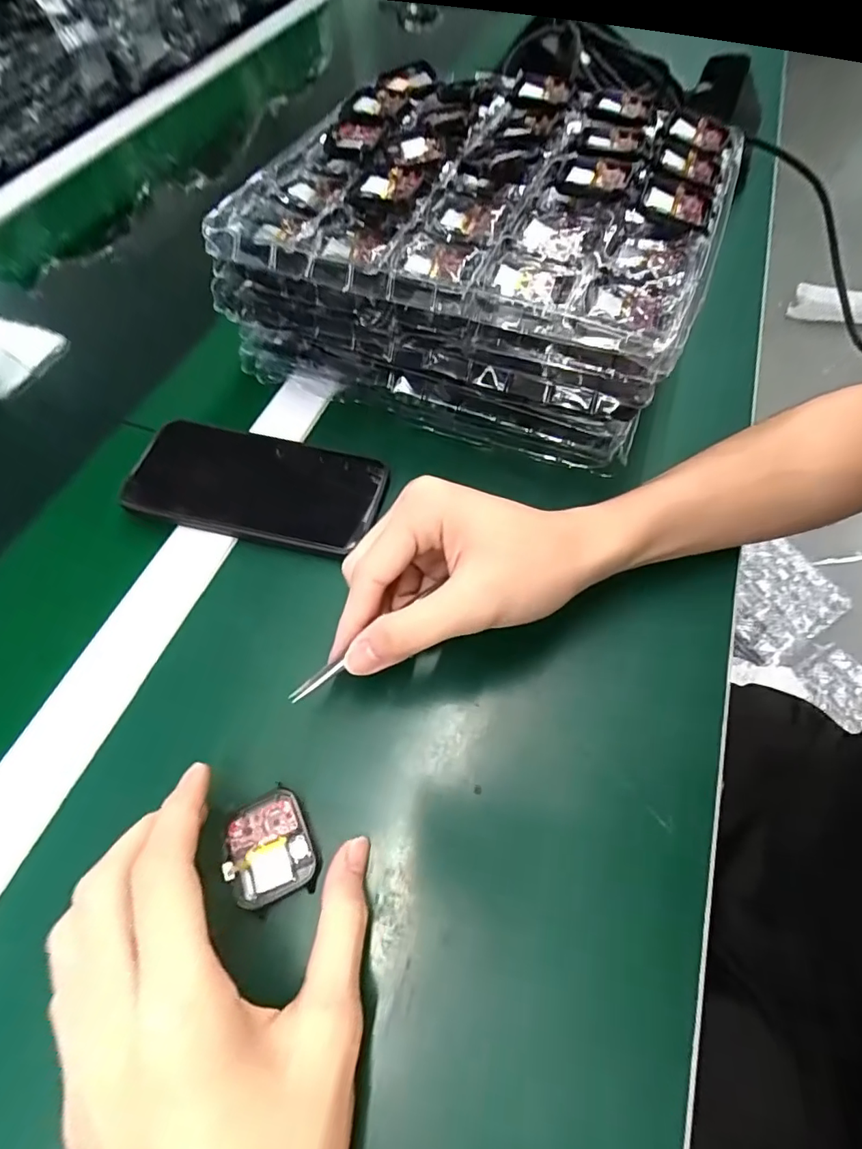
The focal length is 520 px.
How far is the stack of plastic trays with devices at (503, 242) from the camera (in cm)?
37.4
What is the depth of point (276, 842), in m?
0.234
